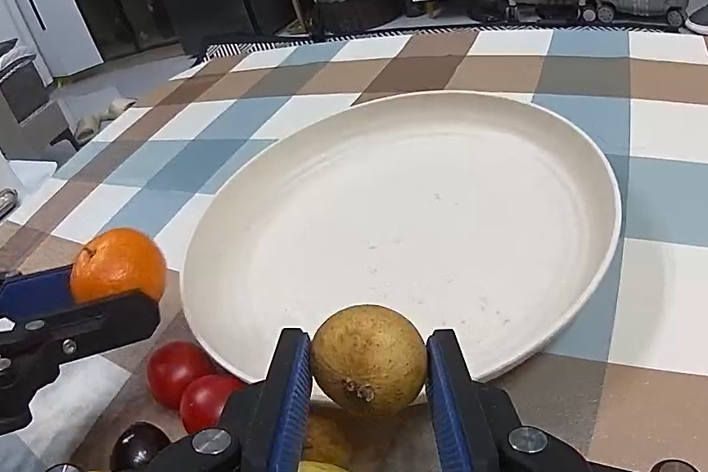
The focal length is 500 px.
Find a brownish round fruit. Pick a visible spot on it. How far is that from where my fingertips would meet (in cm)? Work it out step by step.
Where the fingertips would meet: pixel (370, 362), depth ≈ 12.9 cm
Brownish round fruit: pixel (368, 360), depth ≈ 10.7 cm
Ahead = object depth - fingertip depth = 10.7 - 12.9 = -2.2 cm
Right of the fingertips ≈ 0.0 cm
Down from the fingertips ≈ -0.7 cm
Total distance = sqrt(ahead^2 + right^2 + down^2) = sqrt((-2.2)^2 + 0.0^2 + (-0.7)^2) = 2.3 cm
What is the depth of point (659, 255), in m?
0.19
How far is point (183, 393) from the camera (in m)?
0.17
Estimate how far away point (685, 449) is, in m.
0.13
